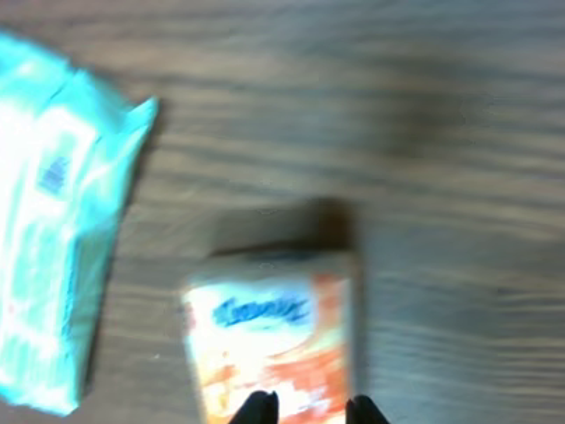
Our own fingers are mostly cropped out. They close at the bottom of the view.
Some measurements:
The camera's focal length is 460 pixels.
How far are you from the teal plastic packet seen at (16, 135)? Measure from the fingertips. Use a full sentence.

Right now, the teal plastic packet seen at (16, 135) is 118 mm from the gripper tips.

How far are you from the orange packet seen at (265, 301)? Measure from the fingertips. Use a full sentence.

Right now, the orange packet seen at (265, 301) is 44 mm from the gripper tips.

